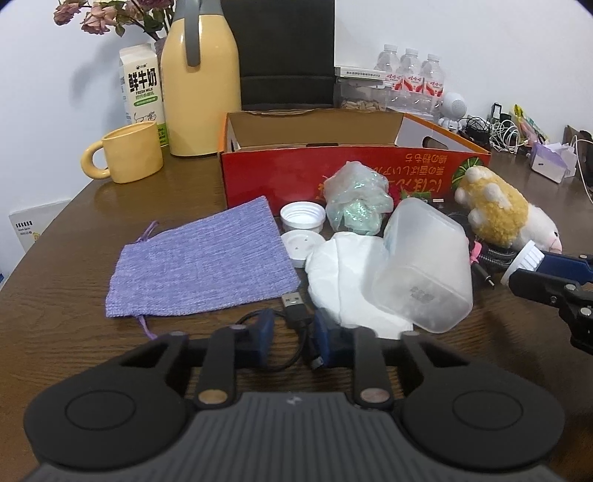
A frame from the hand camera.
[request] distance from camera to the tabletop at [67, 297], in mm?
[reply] Around 180 millimeters.
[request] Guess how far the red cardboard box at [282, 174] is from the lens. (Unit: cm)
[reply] Looks like 24.3 centimeters.
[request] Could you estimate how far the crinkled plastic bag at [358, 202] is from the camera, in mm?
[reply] Around 210 millimeters.
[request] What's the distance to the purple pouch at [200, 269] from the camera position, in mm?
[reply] Approximately 203 millimeters.
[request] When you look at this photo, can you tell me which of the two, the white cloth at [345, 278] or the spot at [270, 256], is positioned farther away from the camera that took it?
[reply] The spot at [270, 256] is farther.
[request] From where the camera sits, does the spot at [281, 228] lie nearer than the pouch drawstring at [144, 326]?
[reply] No.
